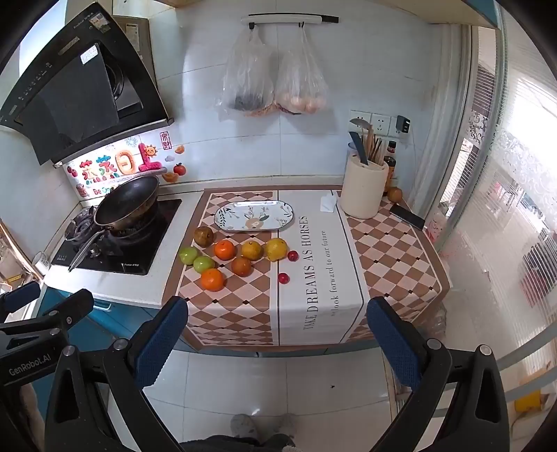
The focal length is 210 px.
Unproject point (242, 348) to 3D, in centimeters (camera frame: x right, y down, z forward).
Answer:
(-13.2, 41.9, 72.2)

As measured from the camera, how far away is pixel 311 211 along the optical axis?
780 mm

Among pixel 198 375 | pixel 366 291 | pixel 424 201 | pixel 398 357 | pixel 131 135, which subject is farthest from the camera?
pixel 198 375

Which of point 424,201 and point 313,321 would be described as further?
point 424,201

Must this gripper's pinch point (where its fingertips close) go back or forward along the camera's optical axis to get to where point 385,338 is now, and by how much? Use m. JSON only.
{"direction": "back", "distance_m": 0.045}

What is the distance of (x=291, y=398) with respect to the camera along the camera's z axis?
913 mm

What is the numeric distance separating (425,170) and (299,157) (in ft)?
1.742

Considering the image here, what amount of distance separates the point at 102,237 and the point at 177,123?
1.902 ft

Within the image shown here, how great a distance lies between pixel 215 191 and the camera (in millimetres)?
898

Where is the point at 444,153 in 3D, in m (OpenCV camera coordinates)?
(0.660, -0.330, 0.616)

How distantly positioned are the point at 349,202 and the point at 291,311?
431 mm

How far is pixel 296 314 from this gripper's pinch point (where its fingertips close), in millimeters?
439

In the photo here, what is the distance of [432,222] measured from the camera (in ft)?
2.479

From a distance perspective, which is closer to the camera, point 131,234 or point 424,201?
point 131,234

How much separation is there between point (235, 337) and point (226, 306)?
188 mm

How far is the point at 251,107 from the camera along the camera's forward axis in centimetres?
58.7

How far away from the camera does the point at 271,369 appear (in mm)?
1038

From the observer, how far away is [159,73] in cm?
52.4

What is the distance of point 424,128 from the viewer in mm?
677

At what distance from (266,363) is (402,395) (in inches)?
32.93

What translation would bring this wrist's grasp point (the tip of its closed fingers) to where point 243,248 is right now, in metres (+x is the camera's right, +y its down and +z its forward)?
(-0.097, -0.001, 0.480)

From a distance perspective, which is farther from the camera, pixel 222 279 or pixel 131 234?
pixel 131 234

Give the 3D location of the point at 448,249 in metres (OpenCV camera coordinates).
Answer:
(0.703, 0.052, 0.686)

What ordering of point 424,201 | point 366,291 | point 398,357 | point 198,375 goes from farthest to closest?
point 198,375, point 424,201, point 366,291, point 398,357

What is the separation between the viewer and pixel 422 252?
0.623 m

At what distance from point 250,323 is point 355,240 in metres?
0.414

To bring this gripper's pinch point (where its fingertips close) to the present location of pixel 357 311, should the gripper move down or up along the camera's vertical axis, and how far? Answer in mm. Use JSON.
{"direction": "down", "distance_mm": 171}
